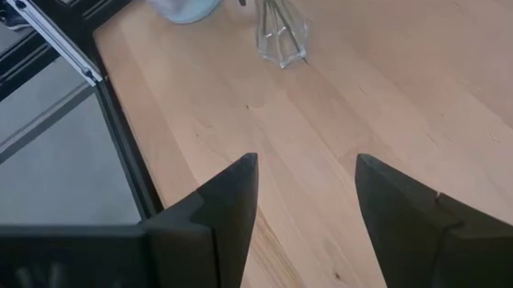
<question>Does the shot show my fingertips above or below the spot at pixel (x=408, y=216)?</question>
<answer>above</answer>
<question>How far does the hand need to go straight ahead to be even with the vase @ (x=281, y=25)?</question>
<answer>294 millimetres</answer>
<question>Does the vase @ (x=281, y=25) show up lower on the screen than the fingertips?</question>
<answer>no</answer>
